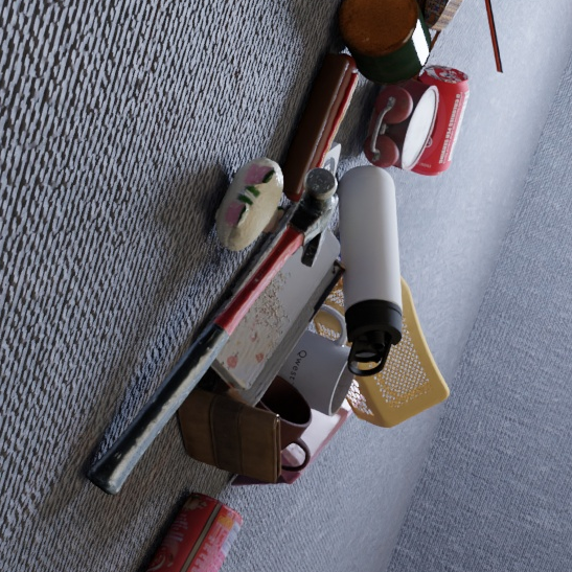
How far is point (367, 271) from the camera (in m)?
1.068
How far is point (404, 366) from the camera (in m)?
1.173
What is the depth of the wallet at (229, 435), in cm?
94.0
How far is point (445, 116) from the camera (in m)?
1.300
